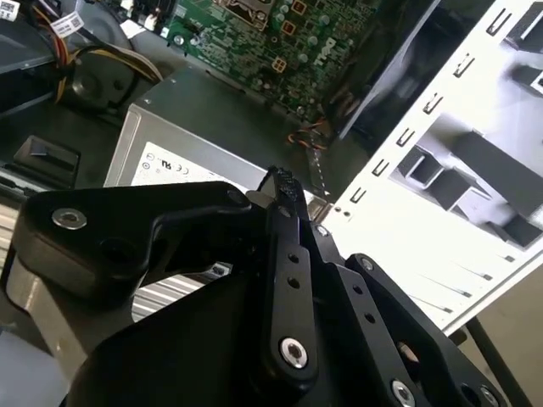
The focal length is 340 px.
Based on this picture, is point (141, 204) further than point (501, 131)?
No

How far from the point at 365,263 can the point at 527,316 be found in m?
2.15

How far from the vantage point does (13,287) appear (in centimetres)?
7.2

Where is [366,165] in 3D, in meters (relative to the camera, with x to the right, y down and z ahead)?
(0.057, -0.022, 0.200)

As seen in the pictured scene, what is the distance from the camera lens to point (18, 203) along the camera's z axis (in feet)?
0.72

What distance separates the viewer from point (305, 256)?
0.10 m

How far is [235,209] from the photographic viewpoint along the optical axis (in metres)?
0.10

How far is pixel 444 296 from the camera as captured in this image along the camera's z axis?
1.641ft

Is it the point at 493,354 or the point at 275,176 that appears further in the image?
the point at 493,354

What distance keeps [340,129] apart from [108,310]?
0.17 metres

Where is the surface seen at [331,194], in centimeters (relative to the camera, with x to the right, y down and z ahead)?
(4.1, -0.6, 22.8)

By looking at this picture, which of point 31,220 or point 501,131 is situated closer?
point 31,220

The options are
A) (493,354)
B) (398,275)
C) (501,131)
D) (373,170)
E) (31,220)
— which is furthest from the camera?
(493,354)

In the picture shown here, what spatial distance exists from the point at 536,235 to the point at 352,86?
318mm

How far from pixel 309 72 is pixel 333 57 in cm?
2.6

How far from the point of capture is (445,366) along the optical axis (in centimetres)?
7.9

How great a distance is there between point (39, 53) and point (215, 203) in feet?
0.87

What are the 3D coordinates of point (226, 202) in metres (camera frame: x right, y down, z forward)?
(-0.014, 0.000, 0.104)

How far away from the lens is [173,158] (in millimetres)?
216

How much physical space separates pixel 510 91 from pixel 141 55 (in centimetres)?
36.8

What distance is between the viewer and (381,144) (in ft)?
0.64

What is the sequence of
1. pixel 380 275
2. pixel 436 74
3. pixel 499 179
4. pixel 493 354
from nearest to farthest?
1. pixel 380 275
2. pixel 436 74
3. pixel 499 179
4. pixel 493 354

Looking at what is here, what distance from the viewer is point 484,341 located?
1.46m
